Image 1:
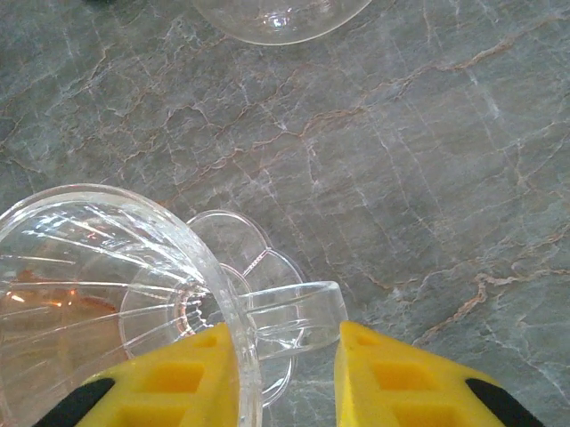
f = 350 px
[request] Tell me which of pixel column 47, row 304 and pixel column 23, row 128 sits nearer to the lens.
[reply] Pixel column 47, row 304.
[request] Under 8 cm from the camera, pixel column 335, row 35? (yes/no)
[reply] No.
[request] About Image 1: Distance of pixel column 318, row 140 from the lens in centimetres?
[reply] 16.0 cm.
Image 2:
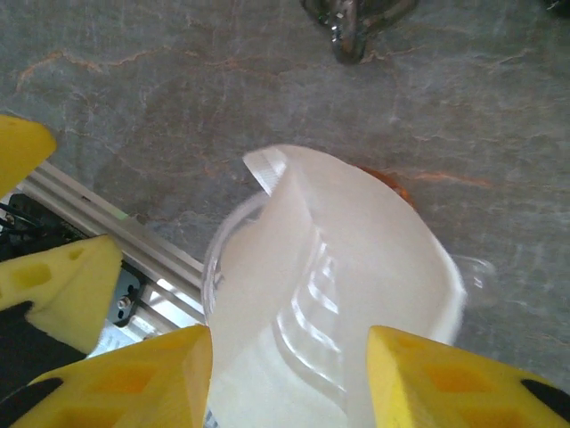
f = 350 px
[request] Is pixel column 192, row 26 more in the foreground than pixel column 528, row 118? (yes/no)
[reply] No.
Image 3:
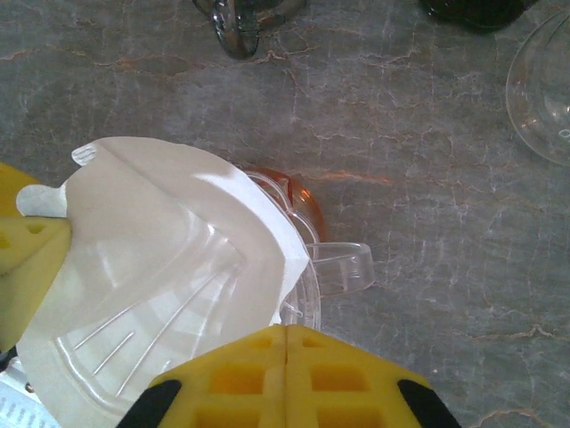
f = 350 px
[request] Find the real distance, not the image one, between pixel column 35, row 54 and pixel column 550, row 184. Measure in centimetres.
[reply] 42.9 cm.
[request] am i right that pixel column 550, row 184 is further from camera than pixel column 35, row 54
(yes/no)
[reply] No.
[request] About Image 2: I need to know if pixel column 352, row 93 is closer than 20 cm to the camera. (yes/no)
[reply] No.
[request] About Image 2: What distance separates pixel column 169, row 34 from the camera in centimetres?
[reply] 32.6 cm.
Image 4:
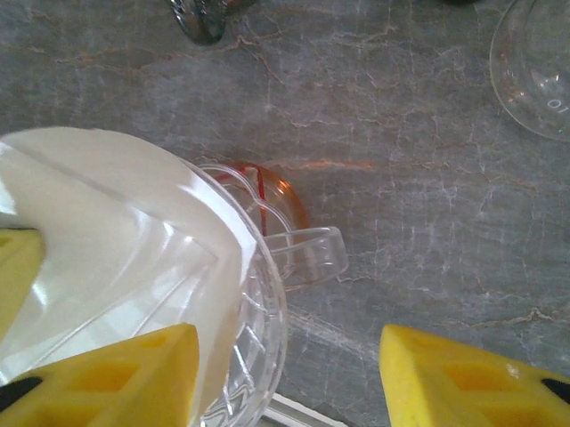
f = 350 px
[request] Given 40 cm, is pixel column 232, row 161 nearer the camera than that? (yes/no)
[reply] Yes.
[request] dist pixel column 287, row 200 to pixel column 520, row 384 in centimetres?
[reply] 20.6 cm.
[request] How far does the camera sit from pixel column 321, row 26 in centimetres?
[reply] 24.8 cm.
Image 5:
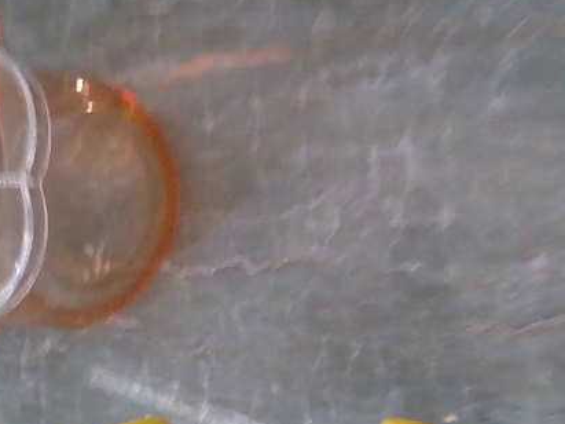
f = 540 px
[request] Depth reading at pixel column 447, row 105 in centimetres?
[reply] 20.2 cm.
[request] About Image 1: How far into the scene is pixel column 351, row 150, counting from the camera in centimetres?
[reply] 15.6 cm.
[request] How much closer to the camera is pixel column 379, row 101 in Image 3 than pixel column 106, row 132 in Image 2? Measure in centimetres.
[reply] 10.1 cm.
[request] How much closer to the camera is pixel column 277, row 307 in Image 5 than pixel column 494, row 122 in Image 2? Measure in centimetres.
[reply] 4.8 cm.
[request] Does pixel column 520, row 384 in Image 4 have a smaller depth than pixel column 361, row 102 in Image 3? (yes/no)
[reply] Yes.
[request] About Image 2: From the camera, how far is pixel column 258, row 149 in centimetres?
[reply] 31.7 cm.
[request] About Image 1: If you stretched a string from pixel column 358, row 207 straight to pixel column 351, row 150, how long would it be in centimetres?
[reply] 2.5 cm.
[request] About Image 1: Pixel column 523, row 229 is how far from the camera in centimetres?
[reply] 13.6 cm.
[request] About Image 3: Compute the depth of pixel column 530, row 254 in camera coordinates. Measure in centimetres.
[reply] 25.6 cm.
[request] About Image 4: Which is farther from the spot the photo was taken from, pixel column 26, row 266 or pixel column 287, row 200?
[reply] Pixel column 287, row 200.
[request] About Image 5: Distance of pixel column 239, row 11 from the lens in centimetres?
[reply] 22.4 cm.
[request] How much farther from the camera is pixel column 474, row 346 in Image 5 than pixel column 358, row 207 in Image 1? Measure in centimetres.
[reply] 3.8 cm.
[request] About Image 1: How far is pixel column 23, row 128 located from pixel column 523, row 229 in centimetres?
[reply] 27.5 cm.
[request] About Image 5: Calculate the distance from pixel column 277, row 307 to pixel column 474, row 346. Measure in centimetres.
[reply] 7.5 cm.
